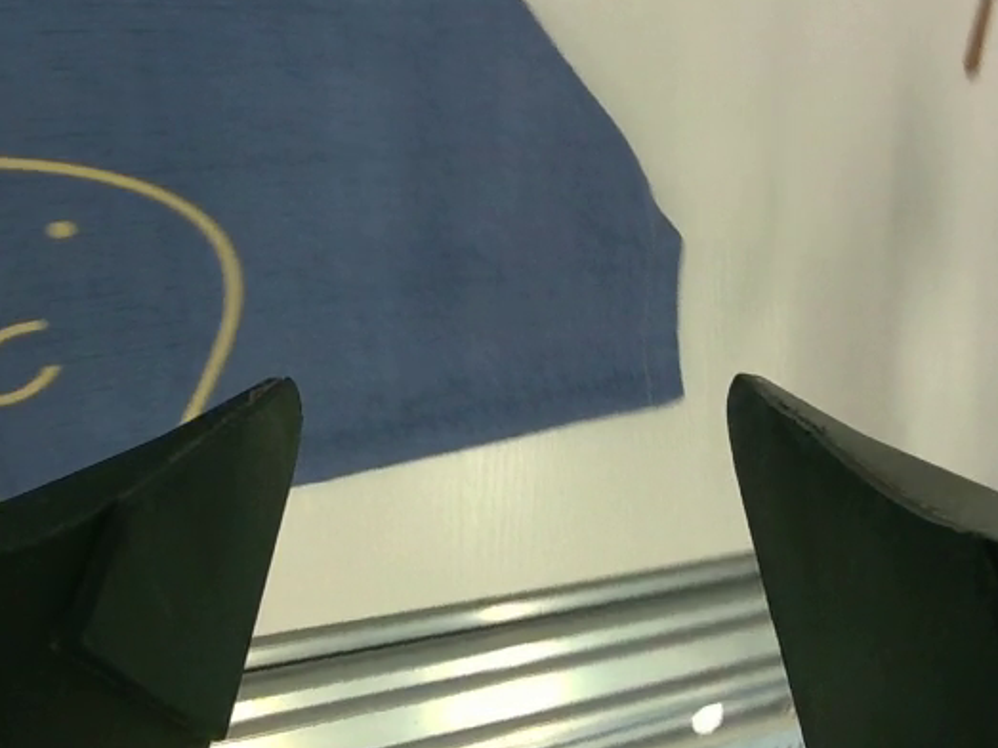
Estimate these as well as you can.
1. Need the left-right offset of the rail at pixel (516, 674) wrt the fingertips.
Right 0.4 centimetres
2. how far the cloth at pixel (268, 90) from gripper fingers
22.7 centimetres
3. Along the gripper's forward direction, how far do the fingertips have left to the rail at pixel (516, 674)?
2.0 centimetres
